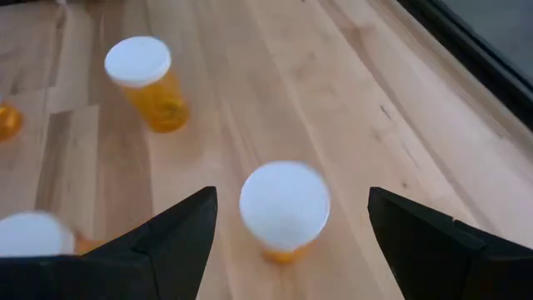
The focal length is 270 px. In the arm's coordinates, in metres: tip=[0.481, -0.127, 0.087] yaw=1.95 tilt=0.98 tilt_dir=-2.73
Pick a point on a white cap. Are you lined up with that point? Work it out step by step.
White cap: pixel (284, 204)
Going straight down, the gripper lands at: (296, 218)
Gap right in the picture: about -0.006 m
Gap up in the picture: about 0.008 m
Picture right, in the arm's axes = (cos(yaw), sin(yaw)) = (cos(1.95), sin(1.95)) = (-0.370, 0.929)
Picture up, in the arm's axes = (-sin(yaw), cos(yaw)) = (-0.929, -0.370)
Move = gap right * picture right + gap up * picture up = -0.006 * (-0.370, 0.929) + 0.008 * (-0.929, -0.370) = (-0.005, -0.009) m
Goal = tip + move = (0.481, -0.127) + (-0.005, -0.009) = (0.476, -0.136) m
Length of the move = sqrt((-0.005)^2 + (-0.009)^2) = 0.010 m
Lined up (within 0.02 m)? 0.010 < 0.02, so yes
